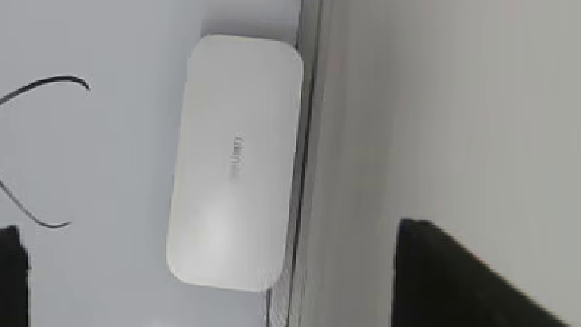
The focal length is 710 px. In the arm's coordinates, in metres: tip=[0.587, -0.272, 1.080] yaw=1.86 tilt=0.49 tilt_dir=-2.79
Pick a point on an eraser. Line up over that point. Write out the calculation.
Eraser: at (235, 164)
Spot straight below the gripper: (212, 202)
Gap right in the picture ~ 0.013 m
Gap up in the picture ~ 0.021 m
Picture right, in the arm's axes = (cos(yaw), sin(yaw)) = (cos(1.86), sin(1.86)) = (-0.285, 0.958)
Picture up, in the arm's axes = (-sin(yaw), cos(yaw)) = (-0.958, -0.285)
Move = gap right * picture right + gap up * picture up = 0.013 * (-0.285, 0.958) + 0.021 * (-0.958, -0.285) = (-0.024, 0.006) m
Target = tip + move = (0.587, -0.272) + (-0.024, 0.006) = (0.563, -0.266) m
Distance to move = sqrt((-0.024)**2 + 0.006**2) = 0.025 m
Lined up to begin with (within 0.02 m)? 0.025 >= 0.02, so no
